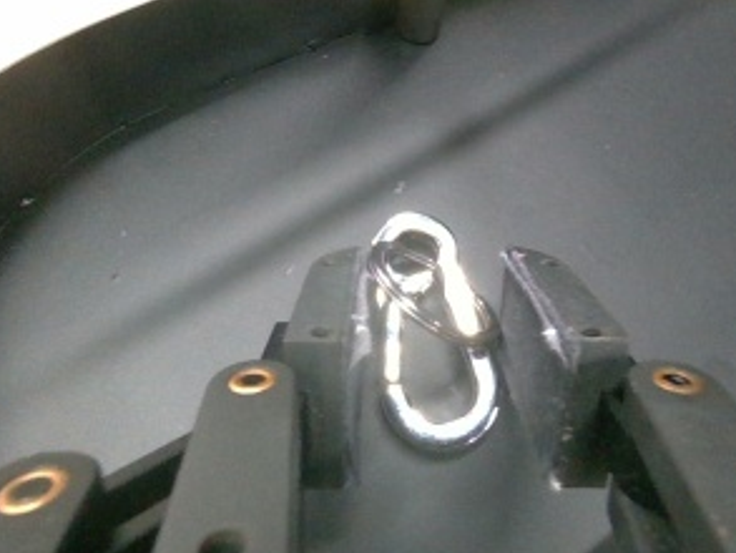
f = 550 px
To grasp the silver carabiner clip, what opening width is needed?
20 millimeters
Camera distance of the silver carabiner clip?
104 millimeters
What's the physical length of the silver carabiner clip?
45 millimeters
